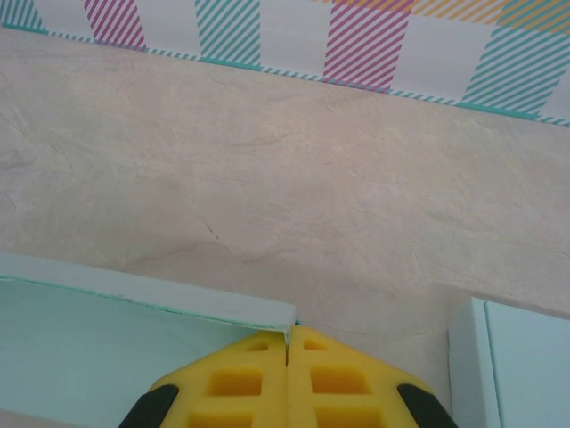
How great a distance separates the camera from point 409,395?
5.9 centimetres

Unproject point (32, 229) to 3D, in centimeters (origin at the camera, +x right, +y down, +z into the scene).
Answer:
(-19.3, 1.1, 26.9)

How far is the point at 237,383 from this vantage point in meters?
0.072

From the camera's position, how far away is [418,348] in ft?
0.709

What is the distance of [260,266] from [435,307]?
0.123 m

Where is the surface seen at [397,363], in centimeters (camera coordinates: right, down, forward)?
(7.0, 8.9, 21.0)

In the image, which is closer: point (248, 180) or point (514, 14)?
point (248, 180)

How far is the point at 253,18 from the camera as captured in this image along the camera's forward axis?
432 millimetres

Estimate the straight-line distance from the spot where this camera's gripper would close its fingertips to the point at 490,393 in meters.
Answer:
0.127

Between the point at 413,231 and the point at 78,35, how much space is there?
0.555 m

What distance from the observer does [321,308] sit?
232 millimetres

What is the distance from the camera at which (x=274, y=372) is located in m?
0.067

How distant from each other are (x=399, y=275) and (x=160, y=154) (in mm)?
238

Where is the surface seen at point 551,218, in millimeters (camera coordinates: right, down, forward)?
(228, 2, 292)

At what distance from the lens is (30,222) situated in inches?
10.76

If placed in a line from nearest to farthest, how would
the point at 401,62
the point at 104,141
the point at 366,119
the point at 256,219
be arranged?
the point at 256,219, the point at 104,141, the point at 366,119, the point at 401,62

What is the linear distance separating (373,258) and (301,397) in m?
0.211

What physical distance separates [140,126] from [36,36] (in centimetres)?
29.6

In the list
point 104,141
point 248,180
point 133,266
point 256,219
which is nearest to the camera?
point 133,266

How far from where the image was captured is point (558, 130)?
1.236ft

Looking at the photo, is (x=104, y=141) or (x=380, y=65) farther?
(x=380, y=65)

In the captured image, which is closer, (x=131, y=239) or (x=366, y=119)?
(x=131, y=239)

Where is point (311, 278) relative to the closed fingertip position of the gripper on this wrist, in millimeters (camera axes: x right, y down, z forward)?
(20, 10, 155)

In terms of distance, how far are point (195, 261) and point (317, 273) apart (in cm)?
8.9

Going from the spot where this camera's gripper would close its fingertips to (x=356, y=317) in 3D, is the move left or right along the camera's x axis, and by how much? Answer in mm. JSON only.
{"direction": "right", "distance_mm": 48}

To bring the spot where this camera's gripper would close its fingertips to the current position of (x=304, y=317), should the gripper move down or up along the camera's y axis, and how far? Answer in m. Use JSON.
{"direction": "down", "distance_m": 0.032}

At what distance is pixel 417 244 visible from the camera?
26.9 cm
